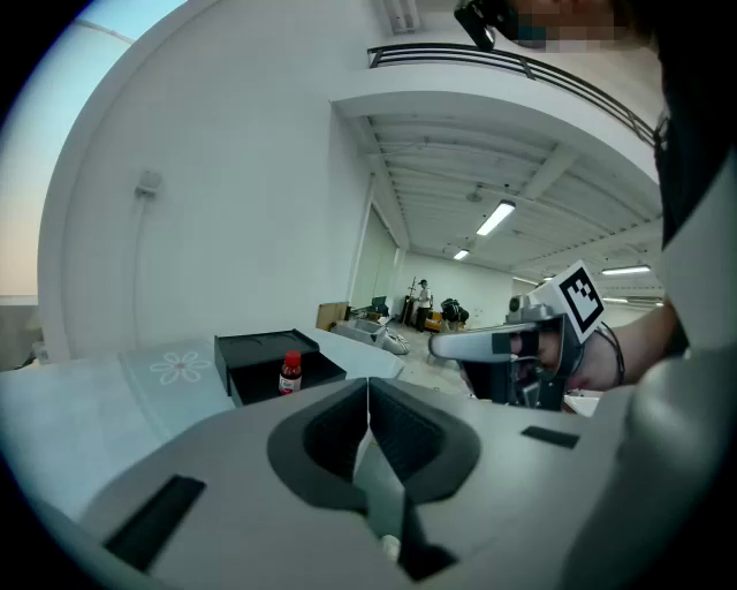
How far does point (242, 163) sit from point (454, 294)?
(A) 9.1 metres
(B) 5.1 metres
B
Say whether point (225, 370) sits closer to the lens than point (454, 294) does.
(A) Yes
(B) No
A
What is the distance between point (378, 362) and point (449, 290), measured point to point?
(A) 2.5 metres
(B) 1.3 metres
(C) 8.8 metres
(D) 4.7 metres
D
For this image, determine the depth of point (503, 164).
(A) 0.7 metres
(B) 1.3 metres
B
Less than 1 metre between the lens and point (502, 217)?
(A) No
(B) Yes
A
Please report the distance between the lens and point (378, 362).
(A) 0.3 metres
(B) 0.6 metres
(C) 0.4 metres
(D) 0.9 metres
B
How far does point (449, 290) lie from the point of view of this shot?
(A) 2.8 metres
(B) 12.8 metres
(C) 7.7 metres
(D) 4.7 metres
D
